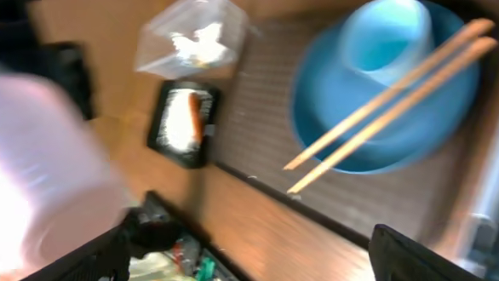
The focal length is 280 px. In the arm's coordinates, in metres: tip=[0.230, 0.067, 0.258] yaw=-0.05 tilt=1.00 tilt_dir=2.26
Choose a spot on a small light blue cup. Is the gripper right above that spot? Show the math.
Small light blue cup: at (387, 40)
Going straight down, the gripper lands at: (435, 229)
Gap right in the picture ≈ -0.013 m
Gap up in the picture ≈ 0.207 m
Picture right, in the arm's axes = (cos(yaw), sin(yaw)) = (cos(-0.05), sin(-0.05)) = (0.999, -0.050)
Picture up, in the arm's axes = (-sin(yaw), cos(yaw)) = (0.050, 0.999)
Move = gap right * picture right + gap up * picture up = -0.013 * (0.999, -0.050) + 0.207 * (0.050, 0.999) = (-0.003, 0.207) m
New position = tip + move = (0.230, 0.067) + (-0.003, 0.207) = (0.227, 0.274) m
Length of the move = sqrt((-0.003)^2 + 0.207^2) = 0.207 m
Lined up (within 0.02 m)? 0.207 >= 0.02, so no
